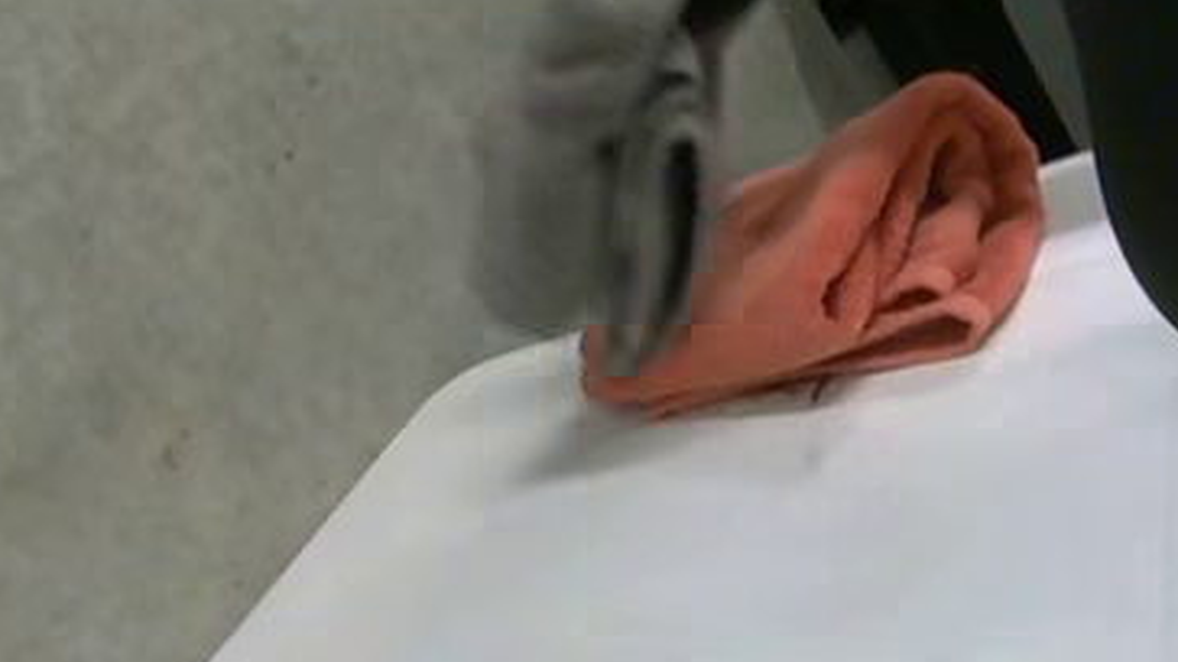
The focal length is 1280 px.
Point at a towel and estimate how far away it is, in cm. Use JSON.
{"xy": [877, 251], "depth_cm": 60.0}
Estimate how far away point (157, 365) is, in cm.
79.7
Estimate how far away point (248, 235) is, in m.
0.89
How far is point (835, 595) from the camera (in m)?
0.47
